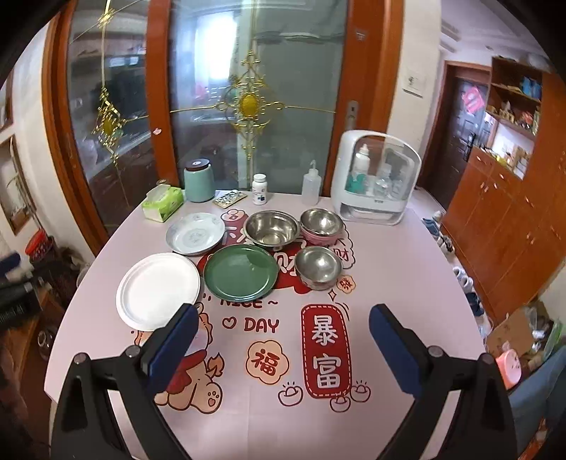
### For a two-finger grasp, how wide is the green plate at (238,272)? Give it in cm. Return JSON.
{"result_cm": 18}

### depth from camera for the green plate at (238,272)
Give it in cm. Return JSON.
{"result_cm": 51}

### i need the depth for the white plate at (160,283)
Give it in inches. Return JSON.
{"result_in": 18}

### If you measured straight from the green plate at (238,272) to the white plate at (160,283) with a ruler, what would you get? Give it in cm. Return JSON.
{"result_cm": 21}

